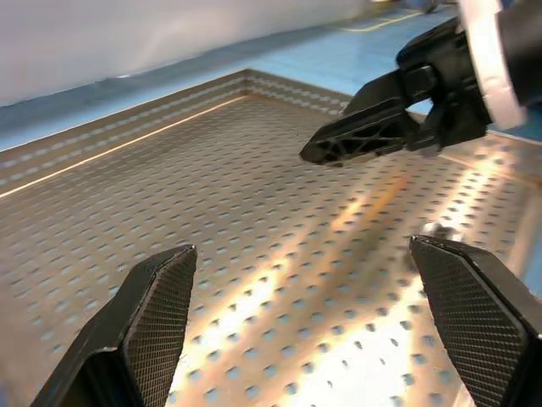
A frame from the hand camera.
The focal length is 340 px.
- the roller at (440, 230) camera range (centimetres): 30
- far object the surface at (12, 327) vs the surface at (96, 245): surface at (96, 245)
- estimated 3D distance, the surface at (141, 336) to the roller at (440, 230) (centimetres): 29
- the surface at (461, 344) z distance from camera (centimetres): 8
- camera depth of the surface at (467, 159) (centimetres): 38
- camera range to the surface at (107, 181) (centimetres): 37
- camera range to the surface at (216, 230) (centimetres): 31
